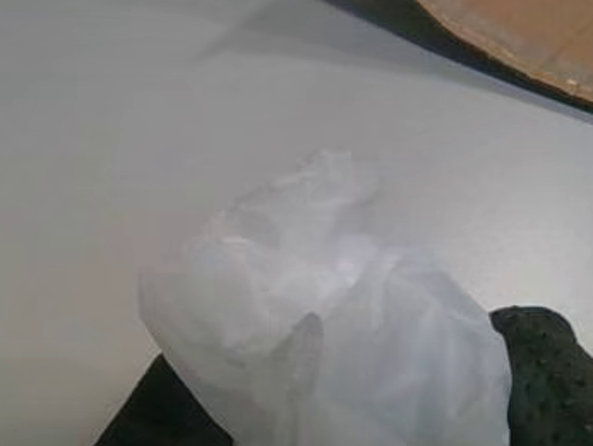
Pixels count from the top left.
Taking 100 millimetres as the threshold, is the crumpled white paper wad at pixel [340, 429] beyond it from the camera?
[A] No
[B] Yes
[A]
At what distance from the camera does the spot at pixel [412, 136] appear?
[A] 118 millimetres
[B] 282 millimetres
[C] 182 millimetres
[C]
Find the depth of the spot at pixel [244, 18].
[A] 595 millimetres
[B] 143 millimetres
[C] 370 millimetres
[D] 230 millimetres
[D]
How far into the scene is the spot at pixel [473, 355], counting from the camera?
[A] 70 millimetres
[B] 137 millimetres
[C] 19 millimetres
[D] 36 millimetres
[A]
